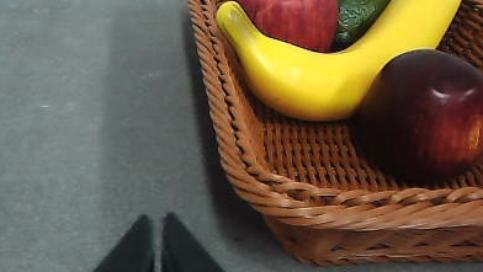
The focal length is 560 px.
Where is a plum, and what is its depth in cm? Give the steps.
Position in the image: (426, 113)
Edges: (393, 175), (464, 61)
Span in the image = sqrt((464 - 393)^2 + (175 - 61)^2) = 134 px
Actual span ≈ 6.6 cm
Depth = focal length * actual span / span in the image = 560 * 6.6 / 134 = 27.6 cm
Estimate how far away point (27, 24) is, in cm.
46.7
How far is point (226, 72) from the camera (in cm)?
28.1
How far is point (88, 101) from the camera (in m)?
0.371
